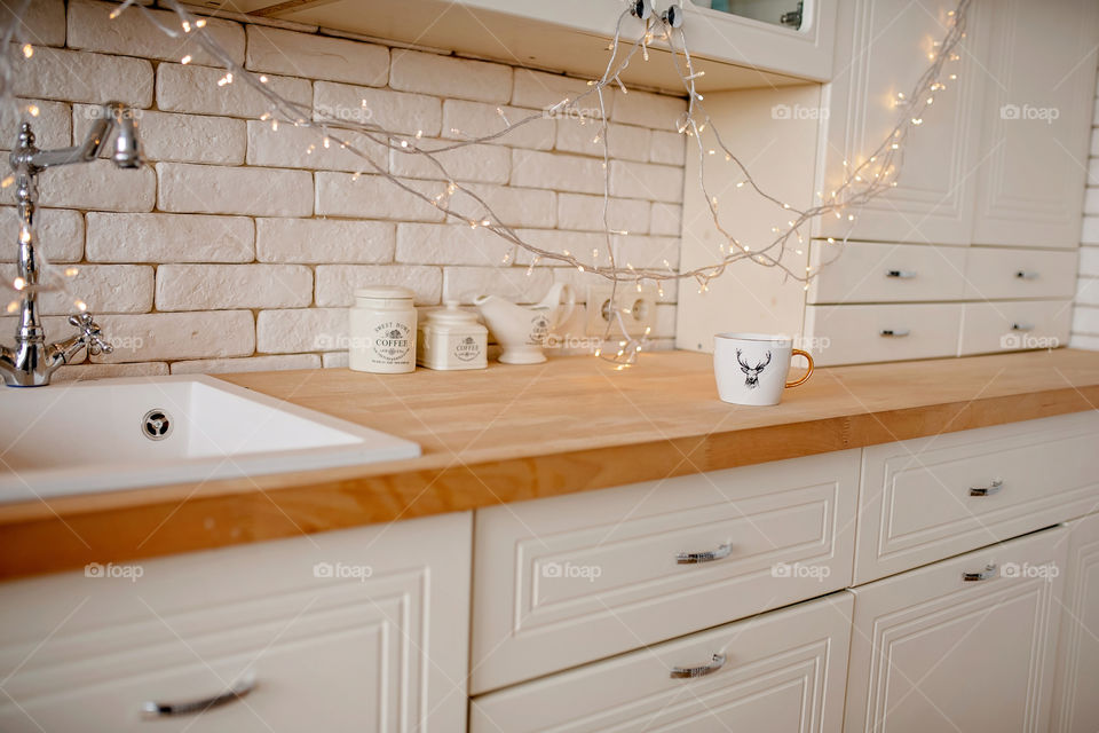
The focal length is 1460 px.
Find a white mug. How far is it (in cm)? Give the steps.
Pixel: (754, 367)
Edges: (713, 367), (812, 368)
Apparent size = √((812 - 713)² + (368 - 367)²) = 99 px
Physical size ≈ 12.8 cm
Depth = focal length × physical size / apparent size = 1460 × 12.8 / 99 = 188.8 cm
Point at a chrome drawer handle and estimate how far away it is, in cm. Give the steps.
Pixel: (199, 704)
Edges: (142, 716), (254, 685)
Apparent size = √((254 - 142)² + (716 - 685)²) = 116 px
Physical size ≈ 11.2 cm
Depth = focal length × physical size / apparent size = 1460 × 11.2 / 116 = 141.0 cm
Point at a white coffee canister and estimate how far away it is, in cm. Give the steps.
Pixel: (382, 331)
Edges: (381, 373), (384, 285)
Apparent size = √((384 - 381)² + (373 - 285)²) = 88 px
Physical size ≈ 12.3 cm
Depth = focal length × physical size / apparent size = 1460 × 12.3 / 88 = 204.1 cm
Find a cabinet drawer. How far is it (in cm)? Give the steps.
Pixel: (639, 568)
Edges: (474, 613), (852, 506)
Apparent size = √((852 - 474)² + (613 - 506)²) = 393 px
Physical size ≈ 45.6 cm
Depth = focal length × physical size / apparent size = 1460 × 45.6 / 393 = 169.4 cm
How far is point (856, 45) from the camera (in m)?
2.269
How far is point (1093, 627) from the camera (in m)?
2.426
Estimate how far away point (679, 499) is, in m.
1.714
